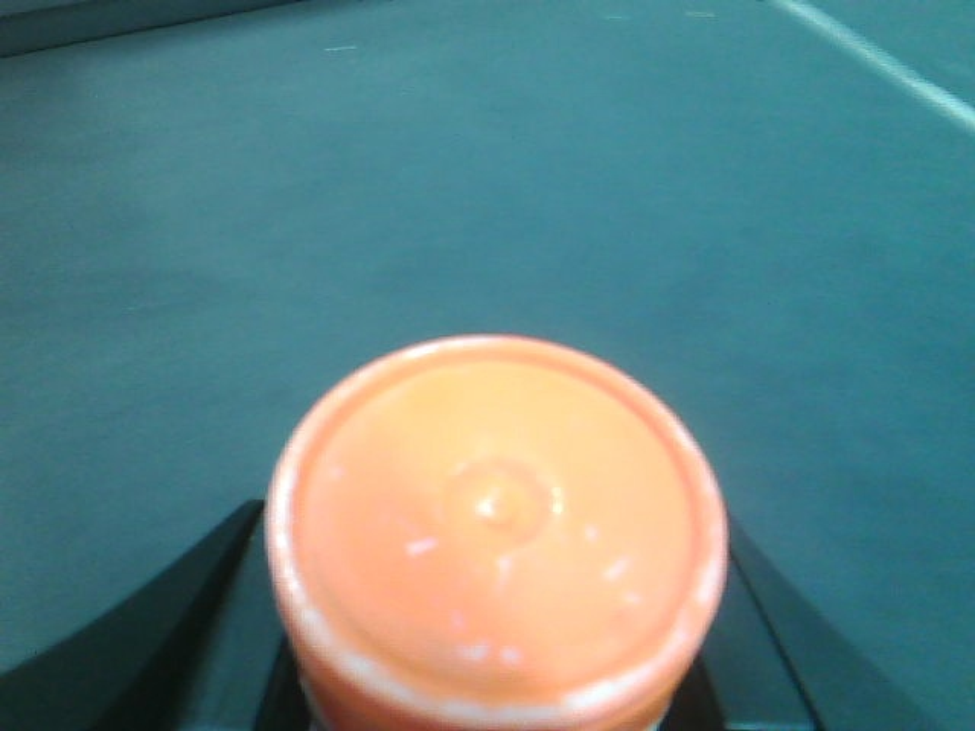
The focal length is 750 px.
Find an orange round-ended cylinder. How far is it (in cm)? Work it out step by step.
Position in the image: (498, 532)
Edges: (267, 533), (725, 533)
Size in the image = 725 - 267 = 458 px
Physical size ≈ 4.7 cm
Depth = focal length × physical size / size in the image = 750 × 4.7 / 458 = 7.7 cm
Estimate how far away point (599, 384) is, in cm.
9.1
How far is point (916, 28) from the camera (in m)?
0.843
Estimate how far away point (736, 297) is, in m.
0.563
